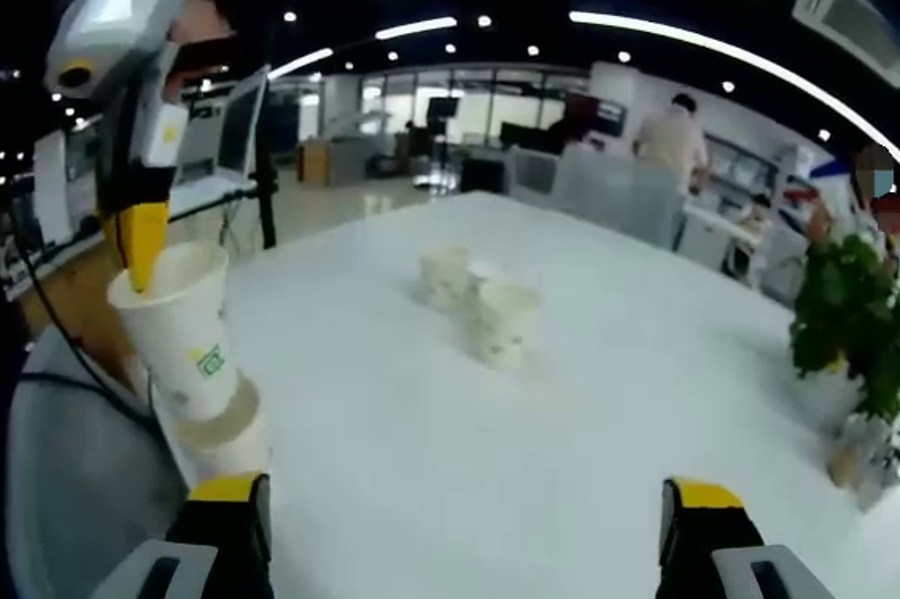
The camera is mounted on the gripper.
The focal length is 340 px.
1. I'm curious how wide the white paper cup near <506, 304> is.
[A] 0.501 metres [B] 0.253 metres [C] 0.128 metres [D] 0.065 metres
[D] 0.065 metres
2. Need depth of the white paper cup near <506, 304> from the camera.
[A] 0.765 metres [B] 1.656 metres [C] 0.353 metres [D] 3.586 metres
[C] 0.353 metres
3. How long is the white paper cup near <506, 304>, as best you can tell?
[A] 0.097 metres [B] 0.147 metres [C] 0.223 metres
[A] 0.097 metres
